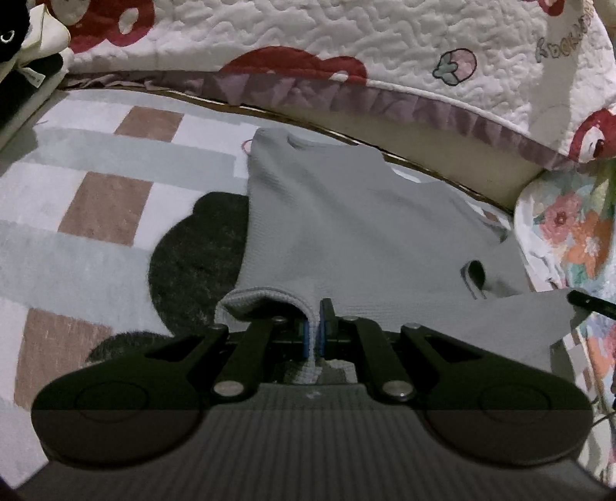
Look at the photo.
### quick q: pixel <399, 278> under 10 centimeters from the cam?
no

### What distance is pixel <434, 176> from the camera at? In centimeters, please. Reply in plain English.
Pixel <434, 176> appears at a camera distance of 49.7 centimeters.

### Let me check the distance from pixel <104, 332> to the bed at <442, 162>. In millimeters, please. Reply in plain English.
Straight-line distance, pixel <104, 332> to the bed at <442, 162>: 534 millimeters.

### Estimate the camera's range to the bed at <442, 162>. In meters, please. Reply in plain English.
In camera coordinates, the bed at <442, 162> has a depth of 0.473 meters.

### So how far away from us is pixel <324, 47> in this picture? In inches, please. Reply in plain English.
The distance between the lens and pixel <324, 47> is 12.1 inches.

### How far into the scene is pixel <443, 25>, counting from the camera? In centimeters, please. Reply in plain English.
Looking through the camera, pixel <443, 25> is about 28.2 centimeters away.

